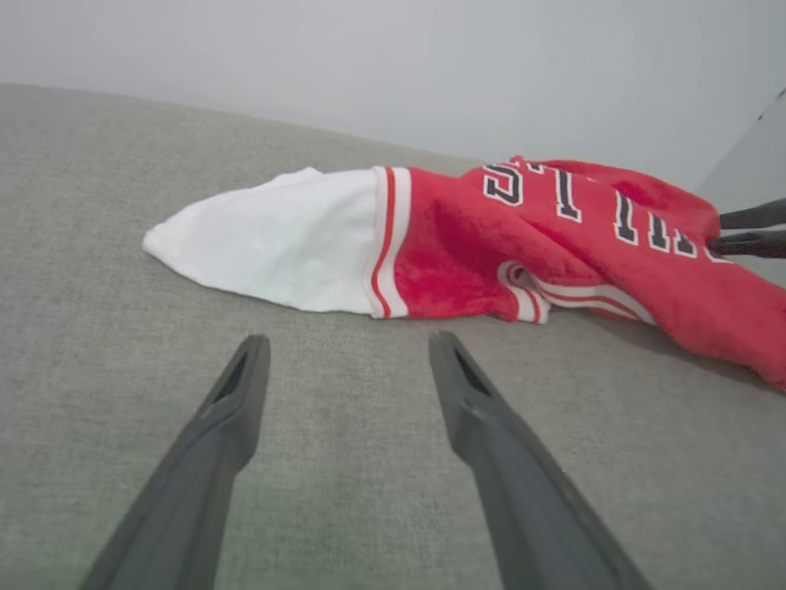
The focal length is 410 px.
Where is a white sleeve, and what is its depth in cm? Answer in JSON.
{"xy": [271, 238], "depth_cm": 19.8}
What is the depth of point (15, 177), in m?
0.244
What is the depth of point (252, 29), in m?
0.439
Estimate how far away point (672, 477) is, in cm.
18.6
